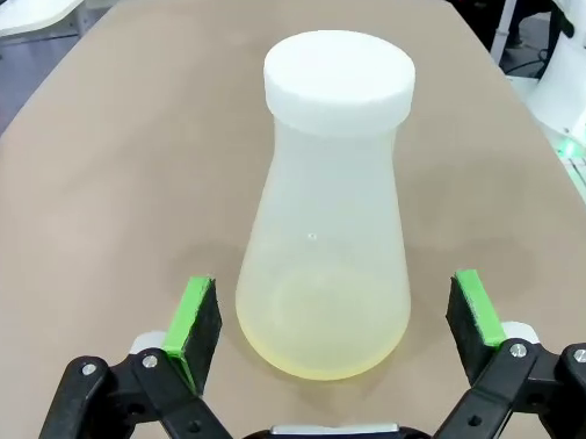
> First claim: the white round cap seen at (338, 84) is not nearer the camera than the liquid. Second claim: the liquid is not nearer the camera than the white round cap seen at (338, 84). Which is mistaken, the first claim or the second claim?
the first claim
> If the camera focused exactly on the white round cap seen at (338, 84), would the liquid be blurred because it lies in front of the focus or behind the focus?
behind the focus
